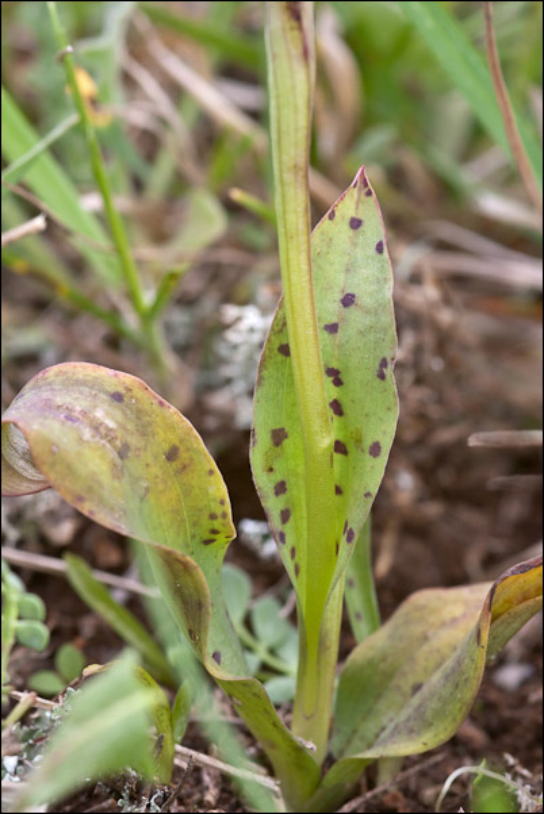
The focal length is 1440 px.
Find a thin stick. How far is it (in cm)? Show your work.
Position in the image: (387, 786)
Edge pixels: (338, 813), (443, 755)
Span in the image = sqrt((443 - 338)**2 + (813 - 755)**2) = 120 px
Actual span ~ 2.1 cm
Distance from the camera = focal length * actual span / span in the image = 1440 * 2.1 / 120 = 25.2 cm
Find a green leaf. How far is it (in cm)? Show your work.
Position in the image: (345, 387)
Edge pixels: (301, 602), (366, 176)
Span in the image = sqrt((366 - 301)**2 + (602 - 176)**2) = 431 px
Actual span ~ 7.1 cm
Distance from the camera = focal length * actual span / span in the image = 1440 * 7.1 / 431 = 23.7 cm
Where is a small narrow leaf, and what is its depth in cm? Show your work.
Position in the image: (117, 617)
Edge pixels: (65, 555), (172, 682)
Span in the image = sqrt((172 - 65)**2 + (682 - 555)**2) = 166 px
Actual span ~ 3.2 cm
Distance from the camera = focal length * actual span / span in the image = 1440 * 3.2 / 166 = 27.8 cm
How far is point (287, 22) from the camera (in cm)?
20.0
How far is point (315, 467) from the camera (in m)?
0.227
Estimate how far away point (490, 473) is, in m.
0.361
